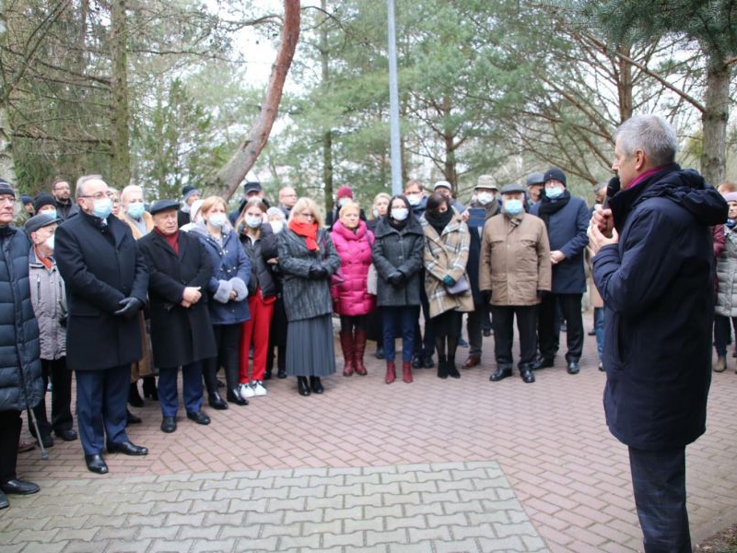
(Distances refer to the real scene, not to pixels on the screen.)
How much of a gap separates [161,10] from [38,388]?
790 centimetres

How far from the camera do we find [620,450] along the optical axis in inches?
187

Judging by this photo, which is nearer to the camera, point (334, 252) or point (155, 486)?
point (155, 486)

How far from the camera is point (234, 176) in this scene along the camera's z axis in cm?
1023

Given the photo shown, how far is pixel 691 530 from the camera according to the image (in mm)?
3540

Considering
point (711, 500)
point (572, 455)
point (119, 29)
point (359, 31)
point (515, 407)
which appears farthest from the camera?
point (359, 31)

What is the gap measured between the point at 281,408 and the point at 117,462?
175 centimetres

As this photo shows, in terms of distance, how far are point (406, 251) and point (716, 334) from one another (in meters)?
3.88

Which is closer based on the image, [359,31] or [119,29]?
[119,29]

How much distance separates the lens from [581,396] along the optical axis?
6.28 metres

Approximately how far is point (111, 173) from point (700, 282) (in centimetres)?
976

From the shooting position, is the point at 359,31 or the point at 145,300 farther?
the point at 359,31

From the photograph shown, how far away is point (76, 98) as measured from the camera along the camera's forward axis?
30.1 ft

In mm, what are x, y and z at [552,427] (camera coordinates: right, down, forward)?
(1621, 1328, 5386)

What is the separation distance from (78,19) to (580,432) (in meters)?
8.53

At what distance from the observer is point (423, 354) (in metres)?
7.90

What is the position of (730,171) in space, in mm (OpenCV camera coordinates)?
(20531, -5937, 34672)

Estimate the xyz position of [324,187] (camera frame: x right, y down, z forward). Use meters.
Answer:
(-1.55, -3.14, 21.58)

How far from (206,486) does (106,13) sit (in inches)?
320

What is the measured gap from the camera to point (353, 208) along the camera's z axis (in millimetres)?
7352

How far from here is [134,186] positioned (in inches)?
255

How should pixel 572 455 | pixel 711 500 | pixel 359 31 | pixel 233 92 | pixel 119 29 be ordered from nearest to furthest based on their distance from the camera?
1. pixel 711 500
2. pixel 572 455
3. pixel 119 29
4. pixel 359 31
5. pixel 233 92

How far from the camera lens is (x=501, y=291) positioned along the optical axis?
6944mm
